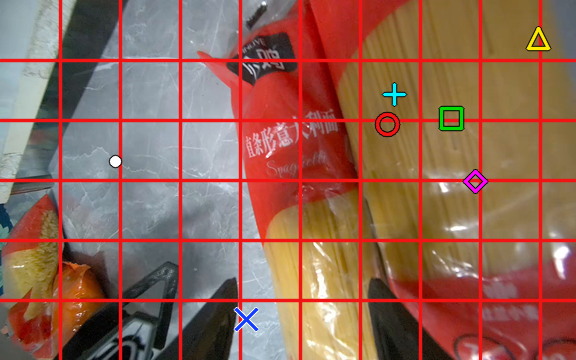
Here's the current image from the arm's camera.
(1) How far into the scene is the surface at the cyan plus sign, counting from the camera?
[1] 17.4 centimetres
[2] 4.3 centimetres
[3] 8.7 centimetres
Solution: [3] 8.7 centimetres
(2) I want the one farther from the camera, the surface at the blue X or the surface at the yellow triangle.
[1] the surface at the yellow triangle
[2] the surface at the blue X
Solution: [2] the surface at the blue X
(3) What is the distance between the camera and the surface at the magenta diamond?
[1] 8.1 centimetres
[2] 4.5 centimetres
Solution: [1] 8.1 centimetres
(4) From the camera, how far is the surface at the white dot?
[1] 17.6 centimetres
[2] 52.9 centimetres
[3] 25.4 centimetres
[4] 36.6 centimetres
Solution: [3] 25.4 centimetres
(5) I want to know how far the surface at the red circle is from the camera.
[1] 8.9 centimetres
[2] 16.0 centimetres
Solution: [1] 8.9 centimetres
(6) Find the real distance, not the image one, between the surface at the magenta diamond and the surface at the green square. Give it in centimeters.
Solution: 2.6 centimetres
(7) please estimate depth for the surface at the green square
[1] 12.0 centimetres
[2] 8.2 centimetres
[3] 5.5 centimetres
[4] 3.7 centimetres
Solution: [2] 8.2 centimetres
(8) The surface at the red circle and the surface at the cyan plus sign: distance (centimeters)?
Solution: 1.2 centimetres
